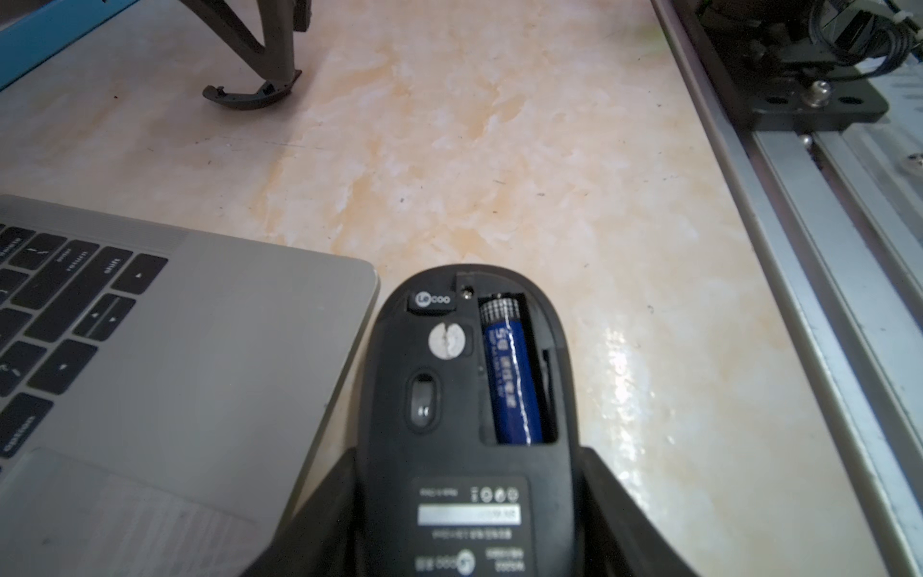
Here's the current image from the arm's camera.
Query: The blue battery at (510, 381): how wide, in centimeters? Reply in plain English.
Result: The blue battery at (510, 381) is approximately 1.1 cm in width.
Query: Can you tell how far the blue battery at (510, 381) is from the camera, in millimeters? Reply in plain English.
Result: The blue battery at (510, 381) has a depth from the camera of 84 mm.
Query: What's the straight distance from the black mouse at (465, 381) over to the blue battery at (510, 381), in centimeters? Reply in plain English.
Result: In the real scene, the black mouse at (465, 381) and the blue battery at (510, 381) are separated by 1.2 cm, point to point.
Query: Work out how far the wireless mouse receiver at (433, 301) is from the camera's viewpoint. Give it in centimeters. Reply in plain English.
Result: Looking through the camera, the wireless mouse receiver at (433, 301) is about 9.5 cm away.
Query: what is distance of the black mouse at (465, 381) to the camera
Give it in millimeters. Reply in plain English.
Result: Looking through the camera, the black mouse at (465, 381) is about 84 mm away.
